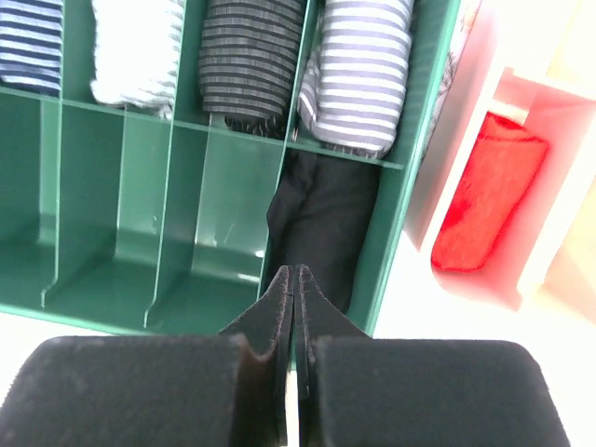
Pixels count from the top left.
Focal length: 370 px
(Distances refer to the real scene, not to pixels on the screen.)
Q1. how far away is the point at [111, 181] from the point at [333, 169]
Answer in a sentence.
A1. Going straight from the point at [333, 169] to the point at [111, 181] covers 15.6 centimeters.

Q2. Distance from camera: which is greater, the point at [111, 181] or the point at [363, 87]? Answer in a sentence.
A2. Depth comparison of the point at [111, 181] and the point at [363, 87]: the farther is the point at [111, 181].

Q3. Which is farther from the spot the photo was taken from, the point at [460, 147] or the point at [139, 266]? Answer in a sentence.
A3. Comparing the point at [139, 266] and the point at [460, 147], the more distant object is the point at [139, 266].

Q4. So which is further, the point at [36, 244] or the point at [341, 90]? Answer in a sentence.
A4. Seen from the camera, of the point at [36, 244] and the point at [341, 90] the further one is the point at [36, 244].

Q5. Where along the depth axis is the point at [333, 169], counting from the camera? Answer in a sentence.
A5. The distance between the lens and the point at [333, 169] is 20.1 centimeters.

